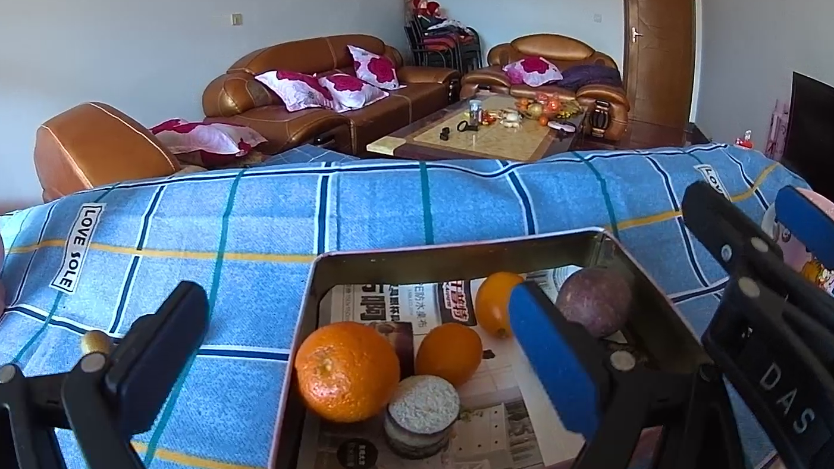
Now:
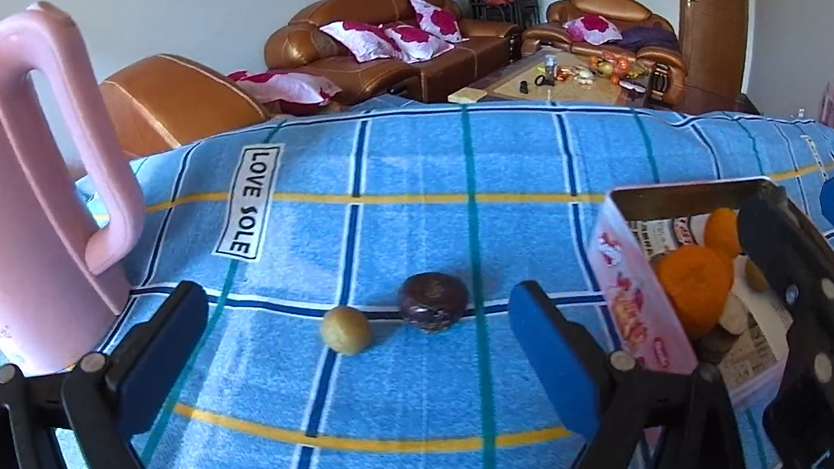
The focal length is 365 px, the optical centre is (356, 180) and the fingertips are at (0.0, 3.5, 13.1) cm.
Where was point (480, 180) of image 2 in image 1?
[231, 240]
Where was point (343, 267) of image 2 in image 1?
[118, 304]
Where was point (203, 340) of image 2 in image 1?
[29, 345]
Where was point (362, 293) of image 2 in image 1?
[126, 325]
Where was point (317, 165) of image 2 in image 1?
[120, 222]
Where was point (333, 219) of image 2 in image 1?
[120, 267]
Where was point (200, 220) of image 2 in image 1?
[48, 260]
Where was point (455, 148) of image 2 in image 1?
[217, 211]
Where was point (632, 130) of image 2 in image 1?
[410, 186]
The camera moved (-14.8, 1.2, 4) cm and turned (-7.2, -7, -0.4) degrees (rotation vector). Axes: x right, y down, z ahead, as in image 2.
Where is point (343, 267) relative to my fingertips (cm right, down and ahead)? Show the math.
In image 1: (118, 304)
Lens distortion: too large to triangulate
Depth ≈ 21.9 cm
Right of the camera = (x − centre x) × depth ÷ focal length = (343 − 356) × 21.9 ÷ 365 = -0.8 cm
Down from the camera = (y − centre y) × depth ÷ focal length = (267 − 180) × 21.9 ÷ 365 = 5.2 cm
From the fingertips = (right, down, depth) − fingertips = (-0.8, 5.2, 21.9) − (0.0, 3.5, 13.1) = (-0.8, 1.7, 8.8) cm
Between the fingers? no
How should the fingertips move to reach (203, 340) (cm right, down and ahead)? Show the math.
In image 1: (29, 345)
Lens distortion: too large to triangulate
Depth ≈ 18.2 cm
Right of the camera ≈ -8.8 cm
Down from the camera ≈ 9.2 cm
From the fingertips = (right, down, depth) − fingertips = (-8.8, 9.2, 18.2) − (0.0, 3.5, 13.1) = (-8.8, 5.7, 5.1) cm
Between the fingers? no
